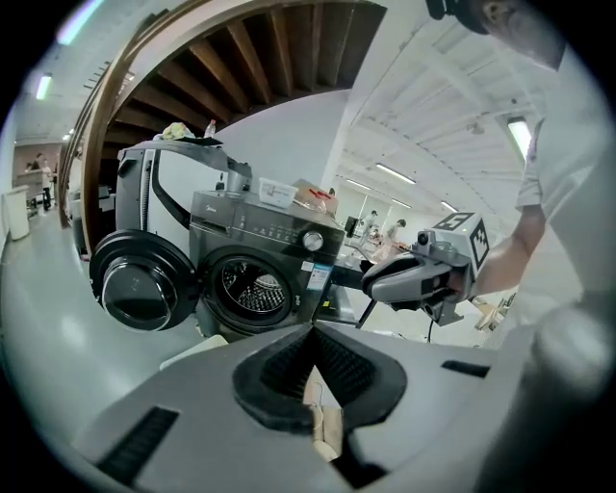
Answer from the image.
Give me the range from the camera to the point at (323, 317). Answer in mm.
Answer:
about 1155 mm
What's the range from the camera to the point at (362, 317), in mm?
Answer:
about 1208 mm
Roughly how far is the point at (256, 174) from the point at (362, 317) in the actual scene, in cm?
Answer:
about 200.4 cm
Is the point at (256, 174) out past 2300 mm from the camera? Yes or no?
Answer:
no
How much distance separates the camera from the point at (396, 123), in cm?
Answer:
about 176.0 cm
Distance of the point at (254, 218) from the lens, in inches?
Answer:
about 18.5 in
